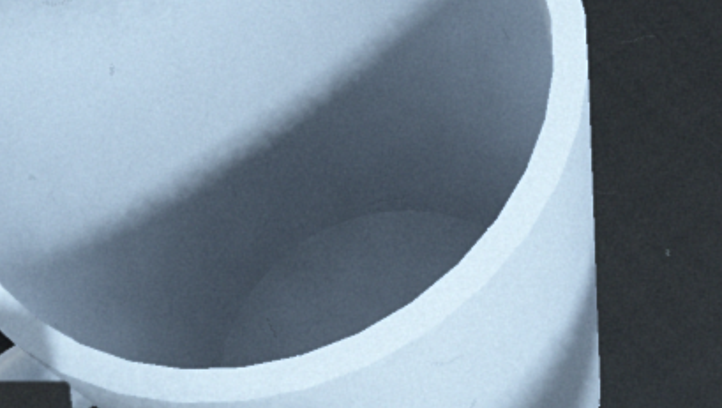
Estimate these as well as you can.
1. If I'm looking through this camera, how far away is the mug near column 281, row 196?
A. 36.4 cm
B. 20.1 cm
B.
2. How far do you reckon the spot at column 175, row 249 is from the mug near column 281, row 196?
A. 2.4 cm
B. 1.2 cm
A.
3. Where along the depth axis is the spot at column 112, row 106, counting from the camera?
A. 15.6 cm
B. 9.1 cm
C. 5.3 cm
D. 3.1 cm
A.
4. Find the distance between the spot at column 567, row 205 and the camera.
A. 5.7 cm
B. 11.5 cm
B.
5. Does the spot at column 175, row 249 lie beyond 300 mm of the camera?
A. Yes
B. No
B.
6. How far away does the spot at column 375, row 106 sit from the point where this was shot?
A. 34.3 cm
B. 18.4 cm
B.
